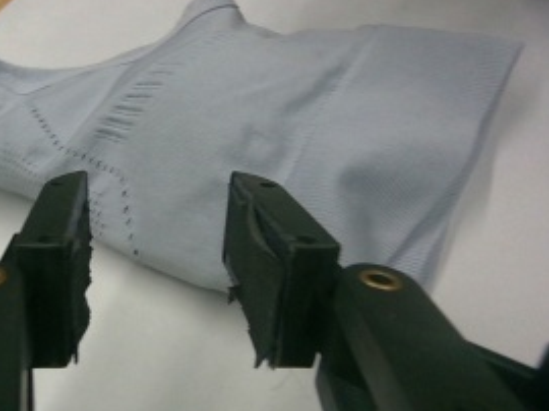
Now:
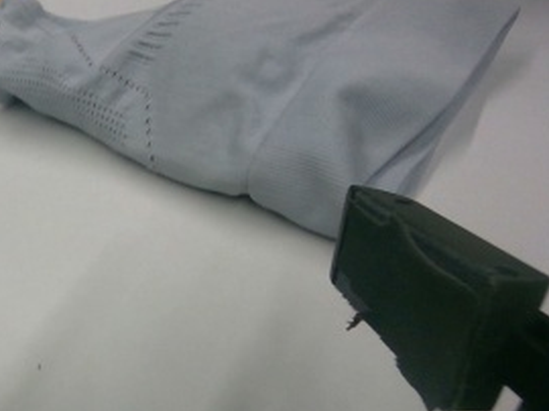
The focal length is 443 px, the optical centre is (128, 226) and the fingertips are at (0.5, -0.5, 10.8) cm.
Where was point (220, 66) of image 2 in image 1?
[201, 149]
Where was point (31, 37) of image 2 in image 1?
out of view
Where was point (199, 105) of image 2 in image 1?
[182, 195]
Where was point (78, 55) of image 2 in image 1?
[41, 134]
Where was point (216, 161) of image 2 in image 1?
[208, 260]
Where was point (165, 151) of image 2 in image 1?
[150, 246]
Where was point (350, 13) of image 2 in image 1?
[339, 66]
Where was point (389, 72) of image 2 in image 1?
[392, 141]
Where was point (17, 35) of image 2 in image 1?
out of view
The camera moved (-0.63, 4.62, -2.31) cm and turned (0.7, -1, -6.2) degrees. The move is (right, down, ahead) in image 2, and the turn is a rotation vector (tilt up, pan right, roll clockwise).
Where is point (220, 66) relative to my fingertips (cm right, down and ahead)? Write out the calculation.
In image 1: (201, 149)
Lens distortion: small
Without the rotation = (201, 149) rotated by (-0.7, 1, 6.2) degrees = (216, 163)
Parallax in y = 163 - 66 = 97 px
Pixels from centre = 163 - 226 = -63 px
Depth = (focal length · move down - pixels from centre · move ahead) / parallax = (443 · 4.62 - (-63) · (-2.31)) / 97 = (2046.66 - 145.53) / 97 = 1901.13 / 97 = 19.6 cm
Right of the camera = (x - centre x) · depth / focal length = (220 - 128) · 19.6 / 443 = 4.1 cm
Down from the camera = (y - centre y) · depth / focal length = (66 - 226) · 19.6 / 443 = -7.1 cm
From the fingertips = (right, down, depth) - fingertips = (4.1, -7.1, 19.6) - (0.5, -0.5, 10.8) = (3.6, -6.6, 8.8) cm
If I closed now, would that point be between the fingertips? no
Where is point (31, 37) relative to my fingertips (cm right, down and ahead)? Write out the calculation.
In image 1: out of view, so can't triangulate
Depth ≈ 32.3 cm
Right of the camera = (x - centre x) · depth / focal length = (31 - 128) · 32.3 / 443 = -7.1 cm
Down from the camera = (y - centre y) · depth / focal length = (37 - 226) · 32.3 / 443 = -13.8 cm
From the fingertips = (right, down, depth) - fingertips = (-7.1, -13.8, 32.3) - (0.5, -0.5, 10.8) = (-7.6, -13.3, 21.5) cm
If I closed now, would that point be between the fingertips? no
